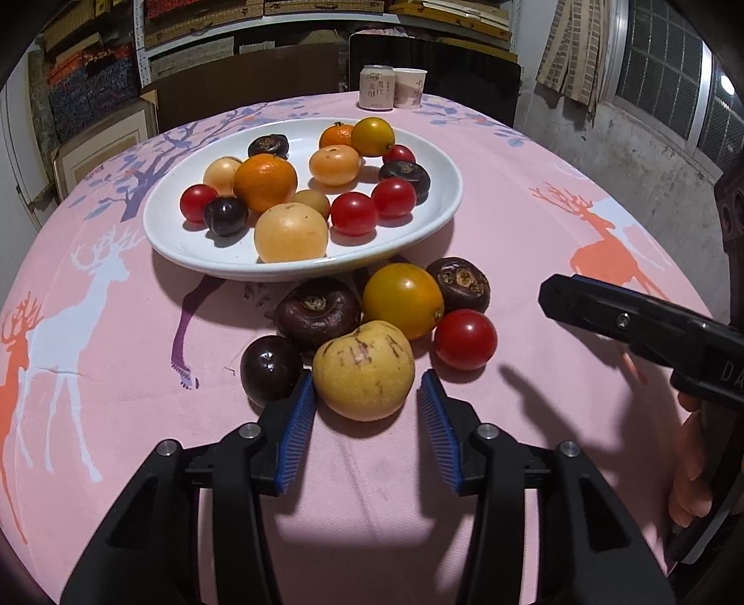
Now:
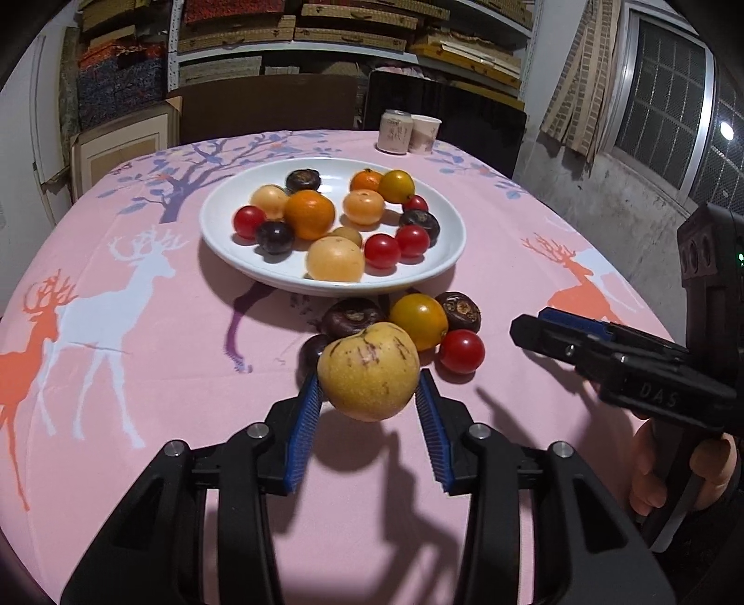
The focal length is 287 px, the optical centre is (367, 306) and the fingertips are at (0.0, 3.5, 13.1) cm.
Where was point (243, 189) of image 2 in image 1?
[197, 167]
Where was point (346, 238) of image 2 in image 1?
[303, 203]
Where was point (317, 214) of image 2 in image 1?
[271, 179]
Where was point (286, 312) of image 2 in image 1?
[239, 306]
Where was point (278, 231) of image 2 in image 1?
[226, 208]
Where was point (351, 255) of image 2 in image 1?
[306, 223]
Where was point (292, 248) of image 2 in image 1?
[247, 225]
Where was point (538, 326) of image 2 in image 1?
[575, 288]
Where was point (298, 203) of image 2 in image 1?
[247, 170]
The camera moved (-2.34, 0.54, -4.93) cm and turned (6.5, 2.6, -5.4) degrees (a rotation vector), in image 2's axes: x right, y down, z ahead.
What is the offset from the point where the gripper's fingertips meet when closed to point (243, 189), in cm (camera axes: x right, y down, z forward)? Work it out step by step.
Same point in image 1: (197, 167)
Lens distortion: too large to triangulate
Depth by eye ~ 28.1 cm
Right of the camera ~ -14.0 cm
Down from the camera ~ -13.2 cm
Offset = (right, down, depth) - fingertips = (-14.0, -13.2, 28.1) - (0.0, 3.5, 13.1) = (-14.0, -16.7, 15.0) cm
Would the fingertips close on that exact spot? no
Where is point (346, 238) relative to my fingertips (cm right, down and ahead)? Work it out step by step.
Same point in image 1: (303, 203)
Lens distortion: small
With the camera's turn undone = (303, 203) rotated by (-6.5, -2.6, 5.4) degrees = (300, 232)
Parallax in x = 300 - 346 = -46 px
Pixels from centre = 300 - 367 = -67 px
Depth = (focal length * move right - pixels from centre * move ahead) / parallax = (287 * (-2.34) - (-67) * (-4.93)) / (-46) = (-671.58 - 330.31) / (-46) = -1001.89 / (-46) = 21.8 cm
Right of the camera ~ -1.6 cm
Down from the camera ~ -5.3 cm
Offset = (right, down, depth) - fingertips = (-1.6, -5.3, 21.8) - (0.0, 3.5, 13.1) = (-1.6, -8.8, 8.7) cm
Would the fingertips close on that exact spot? no
